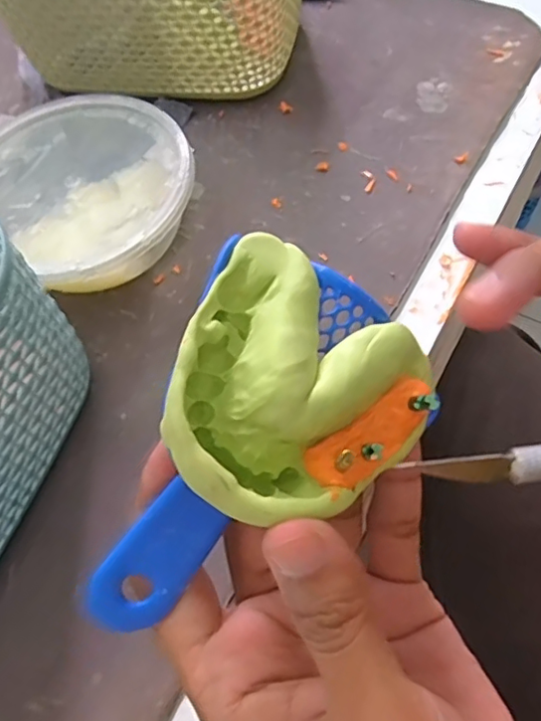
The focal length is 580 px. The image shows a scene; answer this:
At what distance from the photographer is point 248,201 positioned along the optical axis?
0.960 ft

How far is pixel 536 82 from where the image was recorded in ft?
1.00

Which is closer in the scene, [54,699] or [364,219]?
[54,699]

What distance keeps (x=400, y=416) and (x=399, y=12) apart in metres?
0.31

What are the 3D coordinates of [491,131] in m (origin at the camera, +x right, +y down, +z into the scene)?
(0.118, -0.121, 0.290)

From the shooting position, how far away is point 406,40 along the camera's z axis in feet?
1.10

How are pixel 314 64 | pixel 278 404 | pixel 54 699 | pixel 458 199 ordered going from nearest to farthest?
1. pixel 278 404
2. pixel 54 699
3. pixel 458 199
4. pixel 314 64

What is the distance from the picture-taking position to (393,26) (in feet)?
1.12

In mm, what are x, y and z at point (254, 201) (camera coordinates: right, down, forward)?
(-7, -81, 292)

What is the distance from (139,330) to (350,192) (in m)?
0.12

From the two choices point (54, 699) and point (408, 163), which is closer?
point (54, 699)

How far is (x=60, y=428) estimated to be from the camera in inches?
9.25

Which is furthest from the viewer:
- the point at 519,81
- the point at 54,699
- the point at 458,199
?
the point at 519,81

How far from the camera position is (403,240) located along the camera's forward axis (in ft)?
0.88

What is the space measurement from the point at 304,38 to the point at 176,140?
14.8 centimetres

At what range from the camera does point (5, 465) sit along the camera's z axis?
0.21 metres

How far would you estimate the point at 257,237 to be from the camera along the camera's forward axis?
14.5 centimetres

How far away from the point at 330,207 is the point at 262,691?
0.21m

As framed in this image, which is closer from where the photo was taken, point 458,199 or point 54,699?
point 54,699

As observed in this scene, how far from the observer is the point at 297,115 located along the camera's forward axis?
1.044ft

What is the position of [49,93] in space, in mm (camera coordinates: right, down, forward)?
(-129, -159, 356)

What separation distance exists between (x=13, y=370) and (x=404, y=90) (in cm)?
25.1

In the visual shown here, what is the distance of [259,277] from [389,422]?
0.162 feet
